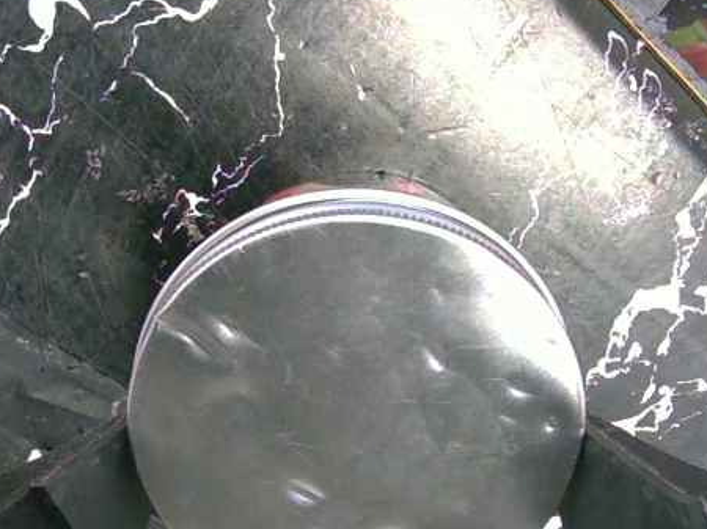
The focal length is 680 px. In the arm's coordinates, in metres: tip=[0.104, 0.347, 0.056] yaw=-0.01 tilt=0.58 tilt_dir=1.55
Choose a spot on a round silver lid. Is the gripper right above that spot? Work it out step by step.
Round silver lid: pixel (355, 399)
Where the gripper would land: (355, 422)
Error right in the picture ~ 0.000 m
Error up in the picture ~ 0.017 m
Picture right, in the arm's axes = (cos(yaw), sin(yaw)) = (cos(-0.01), sin(-0.01)) = (1.000, -0.010)
Picture up, in the arm's axes = (-sin(yaw), cos(yaw)) = (0.010, 1.000)
Move = error right * picture right + error up * picture up = 0.000 * (1.000, -0.010) + 0.017 * (0.010, 1.000) = (0.000, 0.017) m
Goal = tip + move = (0.104, 0.347) + (0.000, 0.017) = (0.104, 0.364) m
Length of the move = sqrt(0.000**2 + 0.017**2) = 0.017 m
Lined up (within 0.02 m)? 0.017 < 0.02, so yes
